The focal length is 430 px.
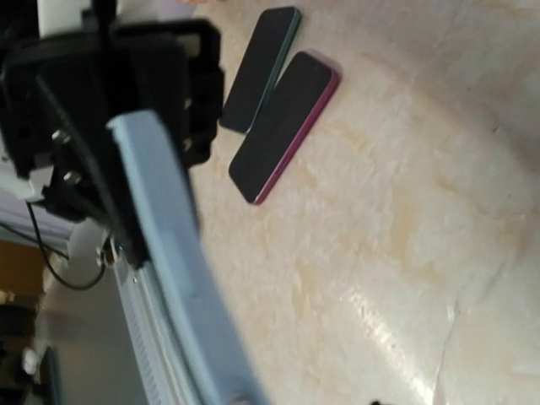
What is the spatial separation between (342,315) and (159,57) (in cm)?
22.1

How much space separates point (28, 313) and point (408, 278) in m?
0.967

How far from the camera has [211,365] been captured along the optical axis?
8.5cm

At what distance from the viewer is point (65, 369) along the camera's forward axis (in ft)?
2.289

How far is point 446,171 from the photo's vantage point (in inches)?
10.44

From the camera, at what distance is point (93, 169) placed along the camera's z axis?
128 millimetres

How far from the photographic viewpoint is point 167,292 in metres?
0.092

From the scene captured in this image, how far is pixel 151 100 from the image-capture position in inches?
5.60

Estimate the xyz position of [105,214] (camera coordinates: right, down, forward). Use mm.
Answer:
(-59, 4, 151)

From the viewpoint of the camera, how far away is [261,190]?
39.2 cm

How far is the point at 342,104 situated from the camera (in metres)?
0.353

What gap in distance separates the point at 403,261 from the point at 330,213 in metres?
0.078

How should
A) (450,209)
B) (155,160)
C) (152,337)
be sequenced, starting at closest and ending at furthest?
(155,160), (450,209), (152,337)

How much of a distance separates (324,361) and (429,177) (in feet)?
0.491

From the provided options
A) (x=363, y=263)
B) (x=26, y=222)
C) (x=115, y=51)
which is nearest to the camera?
(x=115, y=51)

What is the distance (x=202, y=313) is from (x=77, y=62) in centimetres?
10.5

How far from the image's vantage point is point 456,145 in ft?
0.866

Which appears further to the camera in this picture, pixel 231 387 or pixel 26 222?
pixel 26 222

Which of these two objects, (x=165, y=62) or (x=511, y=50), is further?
(x=511, y=50)

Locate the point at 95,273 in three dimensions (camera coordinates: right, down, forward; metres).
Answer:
(-0.281, 0.117, 0.678)

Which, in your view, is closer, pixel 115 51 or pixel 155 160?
pixel 155 160

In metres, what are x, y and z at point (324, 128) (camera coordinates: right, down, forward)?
(0.050, -0.063, 0.362)

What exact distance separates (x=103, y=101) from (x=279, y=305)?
25.2cm
